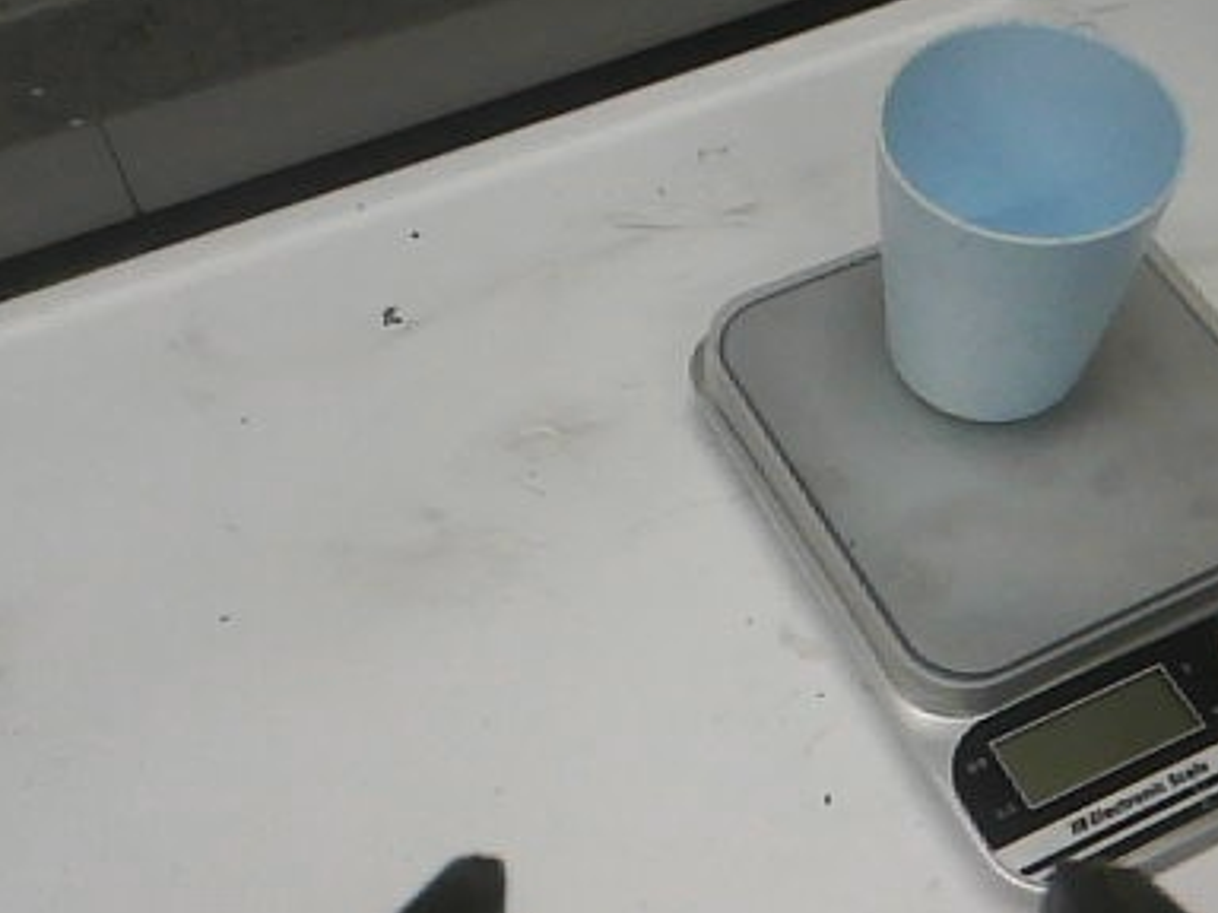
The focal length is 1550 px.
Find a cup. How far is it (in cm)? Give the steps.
Pixel: (1029, 144)
Endpoints: (917, 392), (1078, 33)
Span in pixels = √((1078 - 917)² + (392 - 33)²) = 393 px
True span ≈ 9.9 cm
Depth = focal length · true span / span in pixels = 1550 · 9.9 / 393 = 39.0 cm
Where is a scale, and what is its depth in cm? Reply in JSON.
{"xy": [1127, 619], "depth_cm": 40.7}
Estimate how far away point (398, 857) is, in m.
0.40
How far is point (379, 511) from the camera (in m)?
0.46
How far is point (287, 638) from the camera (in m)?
0.43
